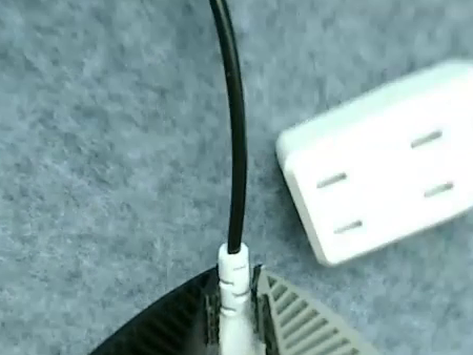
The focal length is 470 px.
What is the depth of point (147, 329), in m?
0.104
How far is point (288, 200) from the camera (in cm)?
13.0
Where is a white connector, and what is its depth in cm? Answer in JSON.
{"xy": [402, 159], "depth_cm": 10.5}
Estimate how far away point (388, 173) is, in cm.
10.7
